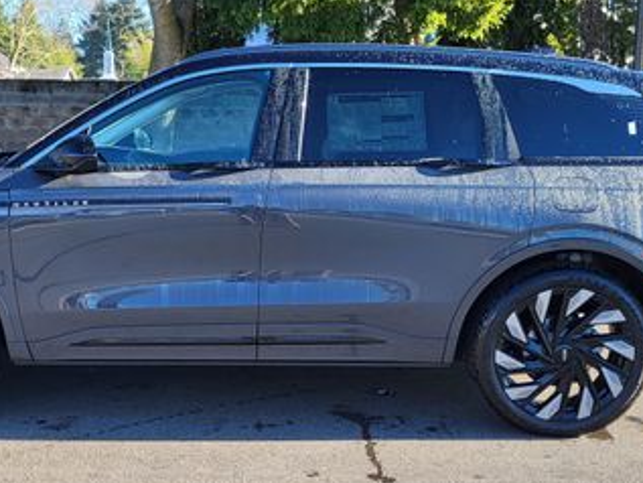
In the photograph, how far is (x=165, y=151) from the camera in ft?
15.0

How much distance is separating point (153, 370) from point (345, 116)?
2.13m

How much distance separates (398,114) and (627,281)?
4.79ft

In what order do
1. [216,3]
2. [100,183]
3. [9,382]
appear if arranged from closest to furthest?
[100,183]
[9,382]
[216,3]

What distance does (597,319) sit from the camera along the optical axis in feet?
15.6

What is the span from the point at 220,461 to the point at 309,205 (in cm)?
129

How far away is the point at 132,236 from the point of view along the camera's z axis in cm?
447

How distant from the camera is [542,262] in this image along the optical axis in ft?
15.7

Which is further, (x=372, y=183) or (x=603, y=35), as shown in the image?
(x=603, y=35)

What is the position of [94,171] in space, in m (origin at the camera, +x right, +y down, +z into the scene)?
(-1.11, -0.34, 4.48)

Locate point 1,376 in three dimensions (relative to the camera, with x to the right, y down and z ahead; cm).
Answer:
(-194, 82, 548)

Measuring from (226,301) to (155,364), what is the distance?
51 cm

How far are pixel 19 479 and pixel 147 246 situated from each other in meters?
1.24

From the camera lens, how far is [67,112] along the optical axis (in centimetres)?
1810

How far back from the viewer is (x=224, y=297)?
4535 mm

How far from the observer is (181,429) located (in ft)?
15.5

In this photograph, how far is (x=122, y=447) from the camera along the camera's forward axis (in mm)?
4424

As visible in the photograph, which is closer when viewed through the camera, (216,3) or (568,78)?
(568,78)

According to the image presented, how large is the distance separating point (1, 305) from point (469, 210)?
2348mm

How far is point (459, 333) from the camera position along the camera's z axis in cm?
474

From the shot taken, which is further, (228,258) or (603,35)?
(603,35)

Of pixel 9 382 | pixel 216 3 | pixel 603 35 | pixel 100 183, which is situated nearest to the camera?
pixel 100 183

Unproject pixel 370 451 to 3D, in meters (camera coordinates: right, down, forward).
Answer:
(0.23, 1.02, 4.51)
